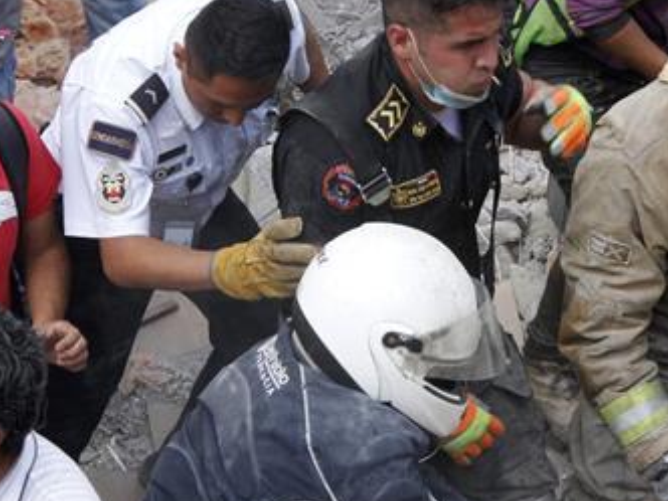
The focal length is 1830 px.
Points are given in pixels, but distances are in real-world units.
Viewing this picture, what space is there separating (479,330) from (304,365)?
0.35 metres

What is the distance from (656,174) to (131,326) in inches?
54.9

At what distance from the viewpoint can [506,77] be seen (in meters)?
4.44

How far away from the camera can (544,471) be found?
4355 mm

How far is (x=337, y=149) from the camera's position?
4.18 meters

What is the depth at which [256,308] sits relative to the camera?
477 centimetres

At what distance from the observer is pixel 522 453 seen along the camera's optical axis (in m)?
4.34

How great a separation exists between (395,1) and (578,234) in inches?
26.7

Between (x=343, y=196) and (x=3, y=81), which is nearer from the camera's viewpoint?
(x=343, y=196)

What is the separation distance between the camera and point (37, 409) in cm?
303

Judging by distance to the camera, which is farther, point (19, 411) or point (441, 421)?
point (441, 421)

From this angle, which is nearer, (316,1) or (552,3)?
(552,3)

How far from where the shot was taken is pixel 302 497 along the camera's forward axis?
3.47m

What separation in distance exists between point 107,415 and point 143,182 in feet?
5.02

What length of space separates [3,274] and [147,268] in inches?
12.8

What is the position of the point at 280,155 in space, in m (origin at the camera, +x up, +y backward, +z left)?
(0.22, -4.25, 0.12)

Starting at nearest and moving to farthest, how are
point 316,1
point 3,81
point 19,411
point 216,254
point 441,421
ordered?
1. point 19,411
2. point 441,421
3. point 216,254
4. point 3,81
5. point 316,1

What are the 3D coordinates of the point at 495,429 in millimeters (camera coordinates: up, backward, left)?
(-359, -3659, -324)

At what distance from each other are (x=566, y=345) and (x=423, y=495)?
0.93 m

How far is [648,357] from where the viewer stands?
4.38 meters

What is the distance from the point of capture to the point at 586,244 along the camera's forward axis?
4.20 metres

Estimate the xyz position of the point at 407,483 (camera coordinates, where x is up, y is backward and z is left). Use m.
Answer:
(-0.44, -3.42, -0.14)

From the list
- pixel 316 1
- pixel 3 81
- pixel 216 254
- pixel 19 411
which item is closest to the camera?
pixel 19 411
